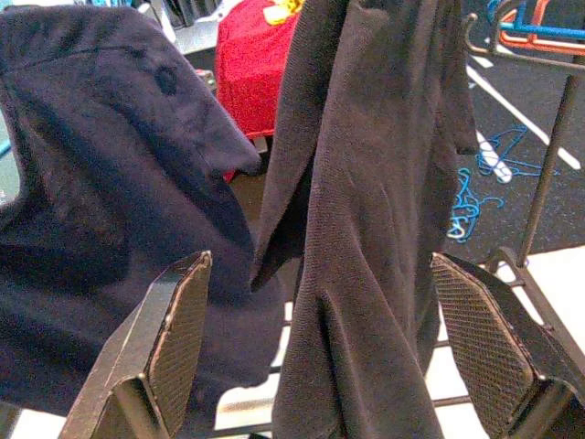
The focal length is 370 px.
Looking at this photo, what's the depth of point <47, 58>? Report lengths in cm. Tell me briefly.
Close to 27.0 cm.
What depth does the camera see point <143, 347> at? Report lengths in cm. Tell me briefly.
Approximately 6.9 cm.
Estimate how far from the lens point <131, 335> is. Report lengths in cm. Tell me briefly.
7.2 cm or so.
